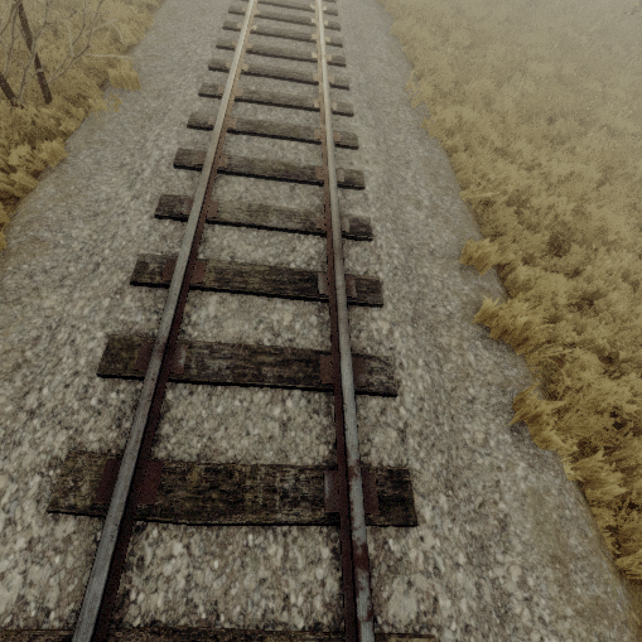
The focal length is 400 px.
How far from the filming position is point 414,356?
3.91 metres

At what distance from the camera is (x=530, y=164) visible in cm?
756

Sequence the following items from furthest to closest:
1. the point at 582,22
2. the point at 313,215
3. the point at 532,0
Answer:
1. the point at 532,0
2. the point at 582,22
3. the point at 313,215

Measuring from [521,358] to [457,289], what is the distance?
1.00m

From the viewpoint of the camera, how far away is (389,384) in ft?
11.8

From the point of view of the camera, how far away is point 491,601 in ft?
9.60

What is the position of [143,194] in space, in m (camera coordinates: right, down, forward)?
(-2.10, -1.49, 4.58)

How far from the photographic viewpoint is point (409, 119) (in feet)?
23.4

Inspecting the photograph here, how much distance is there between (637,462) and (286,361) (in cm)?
350

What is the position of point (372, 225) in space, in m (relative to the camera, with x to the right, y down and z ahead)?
(0.62, -1.18, 4.95)

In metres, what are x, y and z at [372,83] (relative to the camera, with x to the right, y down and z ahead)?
(1.00, -4.65, 7.77)

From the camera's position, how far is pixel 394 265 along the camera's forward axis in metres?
4.60

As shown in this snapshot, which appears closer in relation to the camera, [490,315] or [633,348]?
[490,315]

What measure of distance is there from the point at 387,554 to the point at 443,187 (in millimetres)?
4963

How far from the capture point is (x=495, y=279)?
5212mm

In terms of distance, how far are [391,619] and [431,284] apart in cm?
321

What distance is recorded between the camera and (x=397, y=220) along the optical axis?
521 cm

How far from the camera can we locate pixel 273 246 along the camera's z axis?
4.41 m

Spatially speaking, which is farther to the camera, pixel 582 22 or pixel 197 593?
pixel 582 22

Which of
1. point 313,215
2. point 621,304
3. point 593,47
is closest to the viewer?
point 313,215

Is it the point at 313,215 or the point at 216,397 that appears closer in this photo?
the point at 216,397

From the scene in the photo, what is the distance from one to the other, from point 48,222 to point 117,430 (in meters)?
2.75

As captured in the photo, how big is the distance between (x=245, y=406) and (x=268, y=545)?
3.27ft
